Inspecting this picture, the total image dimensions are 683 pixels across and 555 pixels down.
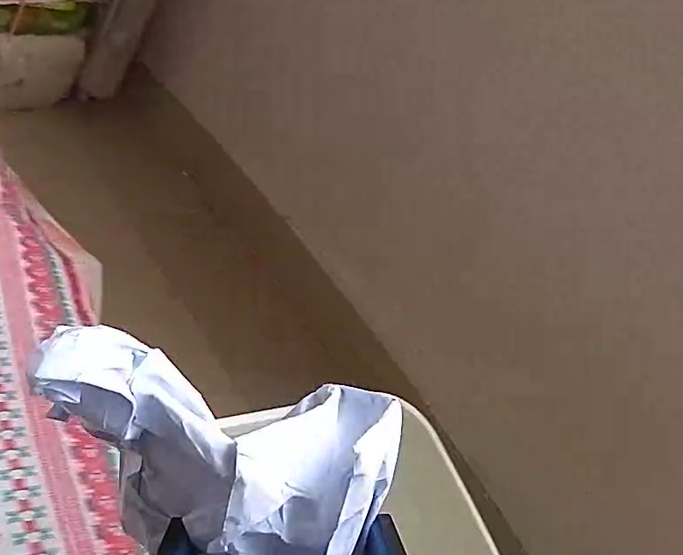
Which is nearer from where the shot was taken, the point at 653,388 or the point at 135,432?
the point at 135,432

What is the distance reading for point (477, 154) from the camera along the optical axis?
605 mm

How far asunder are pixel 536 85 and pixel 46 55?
2.506 feet

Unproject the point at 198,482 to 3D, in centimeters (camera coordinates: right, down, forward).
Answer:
(-2.8, 4.0, 9.8)

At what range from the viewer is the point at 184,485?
0.324 ft

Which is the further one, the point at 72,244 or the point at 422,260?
the point at 422,260

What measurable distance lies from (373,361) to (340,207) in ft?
0.707

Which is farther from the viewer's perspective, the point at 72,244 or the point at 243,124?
the point at 243,124

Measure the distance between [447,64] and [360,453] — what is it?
60.0 cm

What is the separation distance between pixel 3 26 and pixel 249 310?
64.2cm

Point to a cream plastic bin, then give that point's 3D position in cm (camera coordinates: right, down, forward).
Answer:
(475,552), at (10.1, 18.9, 33.7)

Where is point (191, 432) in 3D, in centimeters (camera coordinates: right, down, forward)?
(-2.9, 3.0, 9.8)

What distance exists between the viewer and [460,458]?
0.652 metres

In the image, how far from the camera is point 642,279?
0.497 metres

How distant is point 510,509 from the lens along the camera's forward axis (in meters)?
0.607

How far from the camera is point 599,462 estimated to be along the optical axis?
534mm

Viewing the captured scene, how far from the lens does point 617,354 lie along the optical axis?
519 mm

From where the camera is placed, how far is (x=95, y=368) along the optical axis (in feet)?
0.313
